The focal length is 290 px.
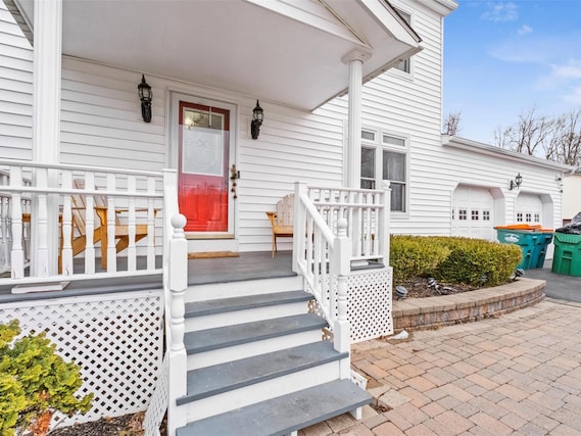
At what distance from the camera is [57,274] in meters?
2.18

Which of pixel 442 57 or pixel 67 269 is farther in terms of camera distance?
pixel 442 57

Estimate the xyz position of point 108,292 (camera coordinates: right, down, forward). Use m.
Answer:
(-1.33, 0.54, 2.12)

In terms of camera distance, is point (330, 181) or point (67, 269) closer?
point (67, 269)

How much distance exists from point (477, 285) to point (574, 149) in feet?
72.2

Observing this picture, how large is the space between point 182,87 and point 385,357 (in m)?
4.12

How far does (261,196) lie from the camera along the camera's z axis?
468cm

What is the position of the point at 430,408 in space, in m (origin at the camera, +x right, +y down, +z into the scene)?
(0.96, 1.31, 2.02)

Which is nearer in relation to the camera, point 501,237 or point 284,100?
point 284,100

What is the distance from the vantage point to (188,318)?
2.13 metres

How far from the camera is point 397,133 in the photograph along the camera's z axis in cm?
642

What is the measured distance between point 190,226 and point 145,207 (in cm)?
63

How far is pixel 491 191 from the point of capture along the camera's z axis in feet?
27.4

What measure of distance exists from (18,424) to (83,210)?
2.40 meters

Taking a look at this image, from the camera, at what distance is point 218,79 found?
398 centimetres

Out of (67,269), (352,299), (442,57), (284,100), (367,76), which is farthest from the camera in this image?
(442,57)

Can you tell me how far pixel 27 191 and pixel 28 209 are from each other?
1.73 metres

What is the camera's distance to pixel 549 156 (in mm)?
19377

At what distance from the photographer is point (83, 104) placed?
354 cm

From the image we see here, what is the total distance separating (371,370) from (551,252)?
34.3 ft

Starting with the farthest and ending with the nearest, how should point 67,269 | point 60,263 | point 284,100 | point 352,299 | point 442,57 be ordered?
point 442,57
point 284,100
point 352,299
point 60,263
point 67,269

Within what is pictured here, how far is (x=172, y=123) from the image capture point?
3987 mm

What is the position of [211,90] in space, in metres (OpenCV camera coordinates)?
(-1.14, -1.85, 4.21)
